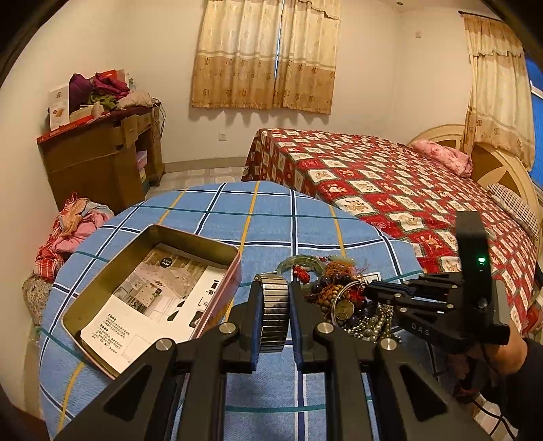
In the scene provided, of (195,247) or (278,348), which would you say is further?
(195,247)

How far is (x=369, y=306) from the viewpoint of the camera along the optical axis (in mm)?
216

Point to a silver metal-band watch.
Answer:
(274, 311)

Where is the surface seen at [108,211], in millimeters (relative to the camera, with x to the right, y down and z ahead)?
(-919, -127, 890)

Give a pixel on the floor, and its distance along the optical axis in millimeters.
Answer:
[195, 176], 1954 millimeters

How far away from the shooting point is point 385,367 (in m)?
0.050

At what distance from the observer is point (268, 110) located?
192.3 centimetres

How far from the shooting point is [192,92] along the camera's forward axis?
1.545 metres

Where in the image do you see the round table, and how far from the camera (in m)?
(278, 217), 0.373 m

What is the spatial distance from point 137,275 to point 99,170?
1.020 meters

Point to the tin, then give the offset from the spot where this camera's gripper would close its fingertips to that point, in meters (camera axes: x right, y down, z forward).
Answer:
(101, 291), offset (-0.211, 0.036, 0.053)

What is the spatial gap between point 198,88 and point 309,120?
49.06 inches

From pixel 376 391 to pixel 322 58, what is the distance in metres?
2.500

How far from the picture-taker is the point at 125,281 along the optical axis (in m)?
0.228

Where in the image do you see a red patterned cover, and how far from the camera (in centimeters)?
(390, 179), 65.5 centimeters

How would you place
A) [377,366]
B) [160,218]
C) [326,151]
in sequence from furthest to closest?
[326,151]
[160,218]
[377,366]

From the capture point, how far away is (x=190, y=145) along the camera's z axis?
193.4 centimetres

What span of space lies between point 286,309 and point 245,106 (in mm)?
2135

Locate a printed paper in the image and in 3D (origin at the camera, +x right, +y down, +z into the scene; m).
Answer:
(152, 305), at (-0.145, 0.086, 0.210)

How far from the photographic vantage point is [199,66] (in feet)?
4.555

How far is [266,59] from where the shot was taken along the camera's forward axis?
4.947 ft

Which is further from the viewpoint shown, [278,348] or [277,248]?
[277,248]

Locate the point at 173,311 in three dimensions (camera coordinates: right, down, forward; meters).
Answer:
(-0.116, 0.090, 0.210)
